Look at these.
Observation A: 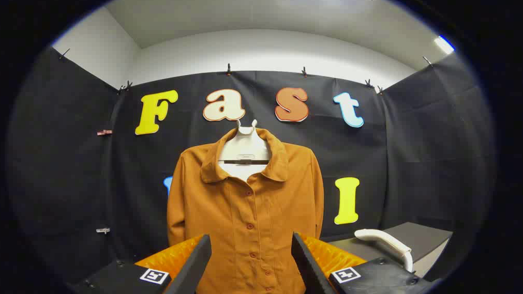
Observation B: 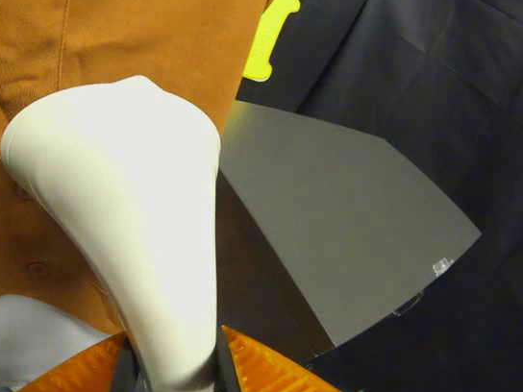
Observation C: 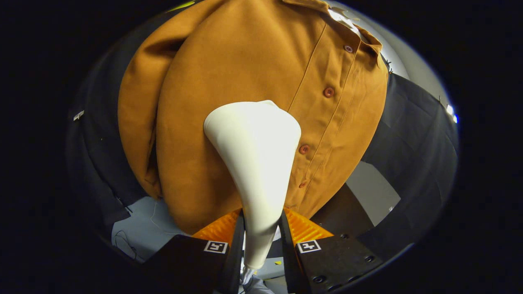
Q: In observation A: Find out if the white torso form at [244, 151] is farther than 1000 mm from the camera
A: no
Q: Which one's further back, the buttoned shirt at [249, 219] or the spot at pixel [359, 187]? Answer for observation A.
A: the spot at pixel [359, 187]
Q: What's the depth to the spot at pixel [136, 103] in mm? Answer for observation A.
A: 854 mm
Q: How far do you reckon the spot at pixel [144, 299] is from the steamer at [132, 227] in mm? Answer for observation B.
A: 32 mm
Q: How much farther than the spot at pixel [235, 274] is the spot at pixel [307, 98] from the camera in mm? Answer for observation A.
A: 683 mm
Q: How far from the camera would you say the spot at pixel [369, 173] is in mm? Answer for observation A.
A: 958 mm
